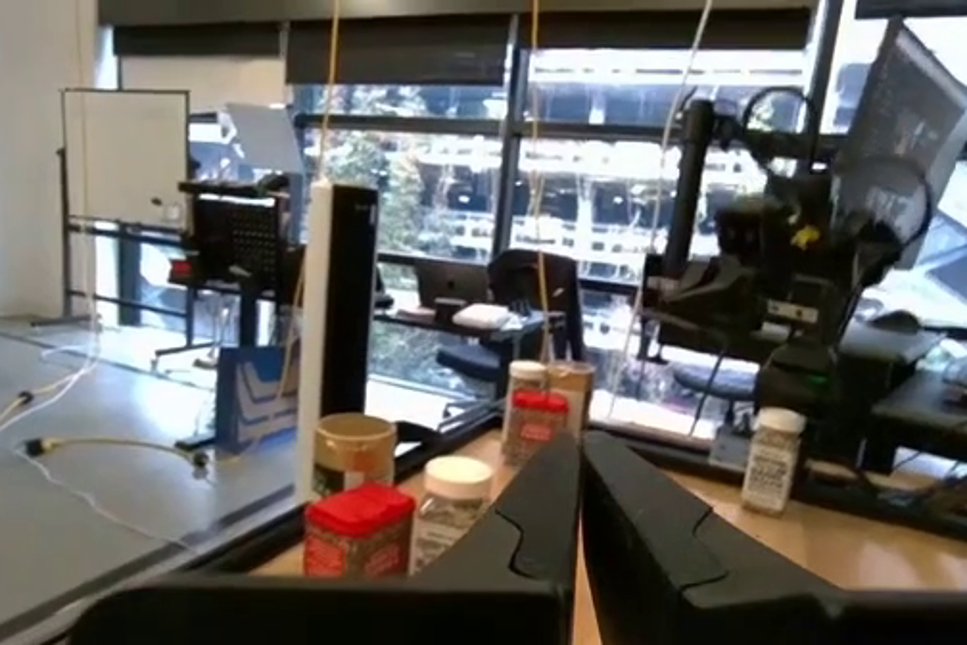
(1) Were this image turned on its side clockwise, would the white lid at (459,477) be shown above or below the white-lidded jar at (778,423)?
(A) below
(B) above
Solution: (B) above
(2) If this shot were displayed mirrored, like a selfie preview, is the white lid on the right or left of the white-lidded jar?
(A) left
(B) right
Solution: (B) right
